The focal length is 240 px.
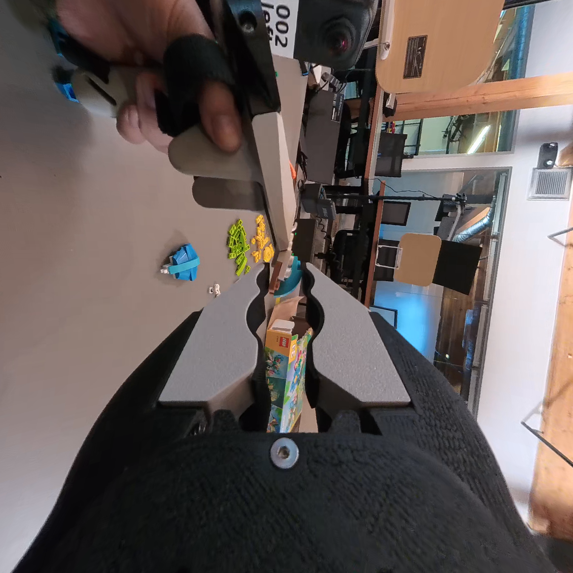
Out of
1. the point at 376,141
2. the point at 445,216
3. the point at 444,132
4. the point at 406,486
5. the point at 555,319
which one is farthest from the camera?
the point at 444,132

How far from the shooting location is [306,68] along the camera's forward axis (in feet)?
1.68

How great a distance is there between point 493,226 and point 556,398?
2.28m

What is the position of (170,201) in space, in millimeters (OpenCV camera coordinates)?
(-119, -87, 248)

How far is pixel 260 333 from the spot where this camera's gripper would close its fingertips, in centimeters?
37.2

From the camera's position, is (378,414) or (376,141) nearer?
(378,414)

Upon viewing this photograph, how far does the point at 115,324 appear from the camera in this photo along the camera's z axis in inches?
8.27

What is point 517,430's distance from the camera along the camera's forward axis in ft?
10.20

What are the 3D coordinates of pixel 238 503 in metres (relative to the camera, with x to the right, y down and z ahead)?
(-0.009, 0.039, 0.043)

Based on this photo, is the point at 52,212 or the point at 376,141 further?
the point at 376,141

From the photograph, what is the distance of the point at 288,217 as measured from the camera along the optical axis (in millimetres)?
126

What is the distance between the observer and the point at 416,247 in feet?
5.12

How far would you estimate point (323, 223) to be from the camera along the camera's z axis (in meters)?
3.51

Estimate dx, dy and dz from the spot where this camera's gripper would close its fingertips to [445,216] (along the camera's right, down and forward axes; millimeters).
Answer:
(1038, -444, 1417)

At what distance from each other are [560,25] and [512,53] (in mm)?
464

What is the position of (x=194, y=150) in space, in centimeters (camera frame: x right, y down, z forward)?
(-4.7, -6.9, 12.2)

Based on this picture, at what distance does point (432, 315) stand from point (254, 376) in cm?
412.0

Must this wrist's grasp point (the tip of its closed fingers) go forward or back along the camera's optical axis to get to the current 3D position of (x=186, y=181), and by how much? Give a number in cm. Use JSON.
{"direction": "forward", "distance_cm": 11.1}

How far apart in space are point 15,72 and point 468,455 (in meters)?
0.27

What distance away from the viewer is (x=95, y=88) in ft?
0.45

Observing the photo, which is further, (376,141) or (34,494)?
(376,141)

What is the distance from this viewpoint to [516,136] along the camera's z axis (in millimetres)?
3193

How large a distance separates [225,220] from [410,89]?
56.3 cm

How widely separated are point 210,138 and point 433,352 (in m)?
4.20

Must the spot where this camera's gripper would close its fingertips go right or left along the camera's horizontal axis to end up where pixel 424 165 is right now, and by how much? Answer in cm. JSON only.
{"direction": "right", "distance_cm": 204.3}

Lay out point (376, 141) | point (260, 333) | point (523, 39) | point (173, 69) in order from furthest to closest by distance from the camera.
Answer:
point (523, 39)
point (376, 141)
point (260, 333)
point (173, 69)

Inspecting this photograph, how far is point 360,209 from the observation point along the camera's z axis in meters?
2.06
